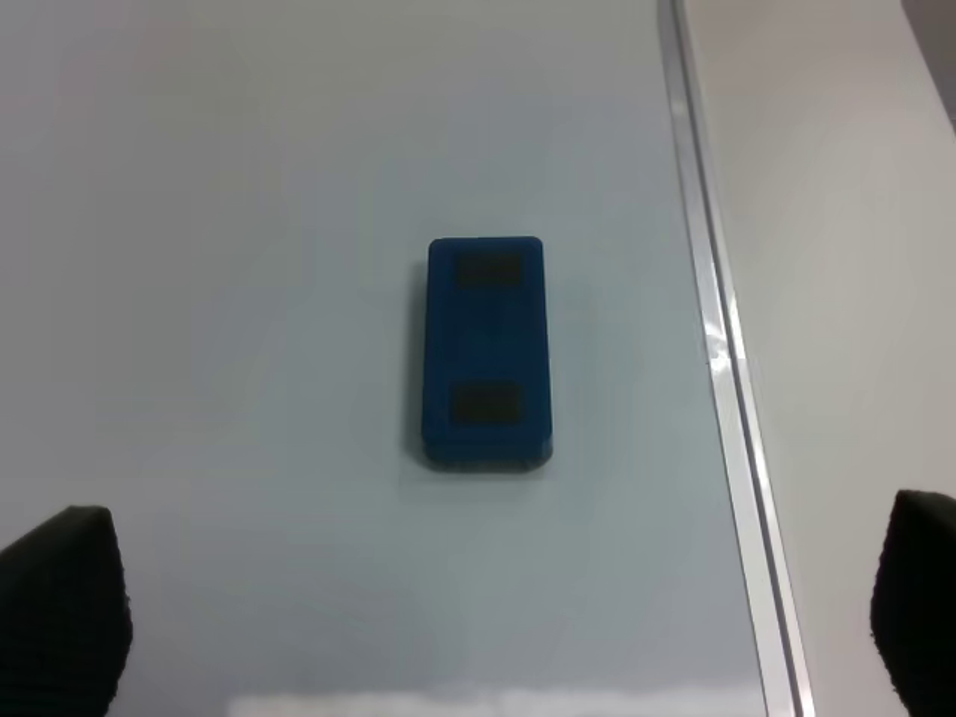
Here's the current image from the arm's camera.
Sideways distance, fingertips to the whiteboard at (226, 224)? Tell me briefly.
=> Something like 0.134 metres to the left.
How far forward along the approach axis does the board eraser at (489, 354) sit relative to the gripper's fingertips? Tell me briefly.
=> 0.256 metres more.
